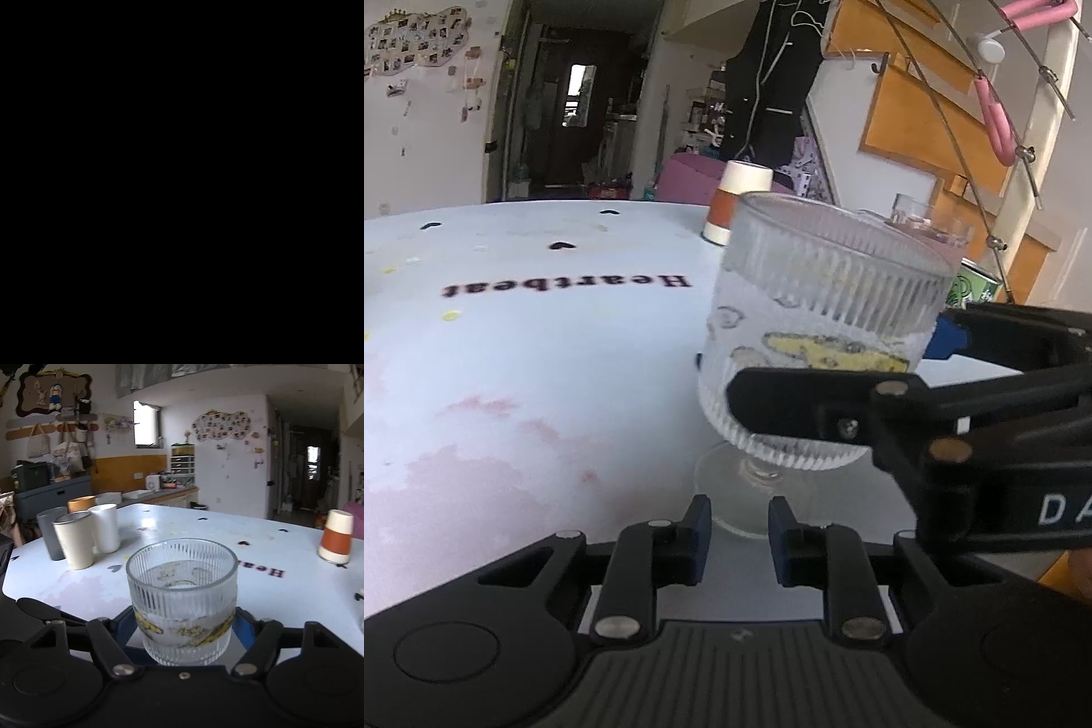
**Question:** Depth of the white table near (518, 392) from the viewer? Reply in plain English.
**Answer:** About 20.5 cm from the camera.

**Question:** Distance of the spot at (541, 217) relative to the white table near (518, 392)? Reply in plain English.
**Answer:** Close to 38.0 cm.

**Question:** What is the Euclidean distance between the spot at (447, 507) and the spot at (603, 312)? Reply in plain English.
**Answer:** 18.8 cm

**Question:** camera distance: the spot at (943, 504) less than the spot at (489, 177)?
**Answer:** yes

**Question:** Camera distance of the spot at (447, 507)? Reply in plain English.
**Answer:** About 13.6 cm.

